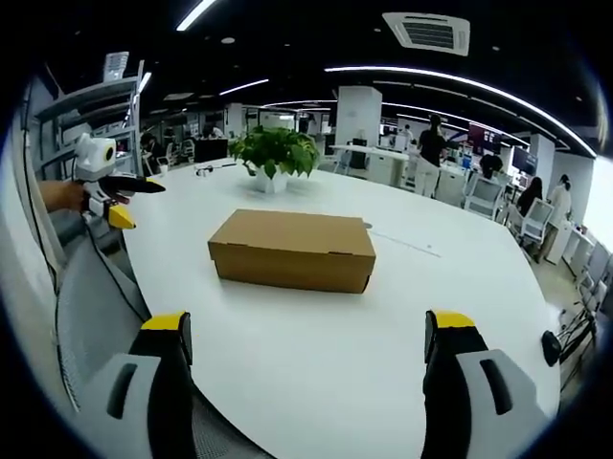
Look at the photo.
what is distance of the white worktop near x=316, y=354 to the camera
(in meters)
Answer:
around 0.249 m
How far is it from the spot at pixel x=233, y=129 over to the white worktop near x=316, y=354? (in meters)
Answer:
around 6.789 m
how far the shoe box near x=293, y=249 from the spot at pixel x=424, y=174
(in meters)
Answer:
around 2.732 m
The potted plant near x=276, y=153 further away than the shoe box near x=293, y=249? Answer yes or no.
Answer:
yes
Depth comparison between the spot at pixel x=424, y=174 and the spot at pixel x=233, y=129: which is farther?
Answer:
the spot at pixel x=233, y=129
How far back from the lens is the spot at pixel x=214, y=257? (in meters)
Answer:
around 0.350 m
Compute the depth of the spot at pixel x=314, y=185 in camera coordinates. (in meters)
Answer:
around 0.996 m
